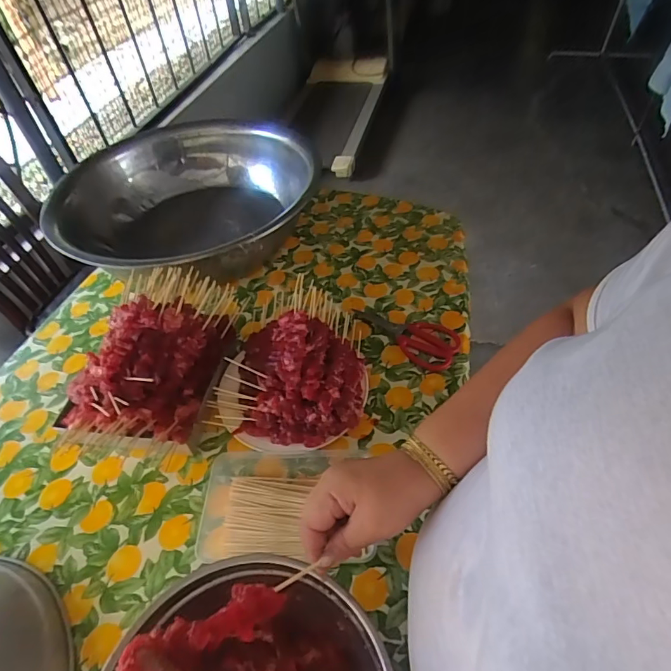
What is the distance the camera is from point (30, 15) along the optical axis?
156.5 centimetres

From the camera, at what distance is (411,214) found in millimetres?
1150

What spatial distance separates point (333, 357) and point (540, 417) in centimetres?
52.2

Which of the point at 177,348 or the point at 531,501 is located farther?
the point at 177,348

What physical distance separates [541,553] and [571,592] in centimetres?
2.1

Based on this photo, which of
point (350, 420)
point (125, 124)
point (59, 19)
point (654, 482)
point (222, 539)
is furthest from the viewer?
point (125, 124)

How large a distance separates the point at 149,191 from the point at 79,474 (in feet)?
2.481

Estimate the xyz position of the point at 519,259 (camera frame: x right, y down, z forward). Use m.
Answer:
(0.864, -0.361, 2.155)

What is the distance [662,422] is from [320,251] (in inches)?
36.68

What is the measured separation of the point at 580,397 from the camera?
23.1 cm

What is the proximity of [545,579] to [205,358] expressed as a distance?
64.6 cm

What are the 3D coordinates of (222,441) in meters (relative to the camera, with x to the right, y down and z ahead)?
(-0.184, 0.173, 0.747)

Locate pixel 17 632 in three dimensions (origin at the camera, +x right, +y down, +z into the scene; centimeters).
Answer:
(-37.8, 35.3, 54.3)

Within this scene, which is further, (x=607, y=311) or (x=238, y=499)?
(x=238, y=499)

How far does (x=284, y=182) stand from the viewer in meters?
1.210

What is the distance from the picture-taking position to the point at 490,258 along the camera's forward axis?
2.130 meters

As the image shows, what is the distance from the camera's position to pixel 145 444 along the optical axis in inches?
28.98

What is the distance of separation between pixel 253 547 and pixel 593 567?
20.38 inches

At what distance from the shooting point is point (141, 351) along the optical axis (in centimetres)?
71.8

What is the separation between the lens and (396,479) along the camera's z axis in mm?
383

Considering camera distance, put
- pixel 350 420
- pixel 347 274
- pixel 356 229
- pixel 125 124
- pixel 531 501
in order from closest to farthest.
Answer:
1. pixel 531 501
2. pixel 350 420
3. pixel 347 274
4. pixel 356 229
5. pixel 125 124

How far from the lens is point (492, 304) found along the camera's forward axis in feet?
6.492
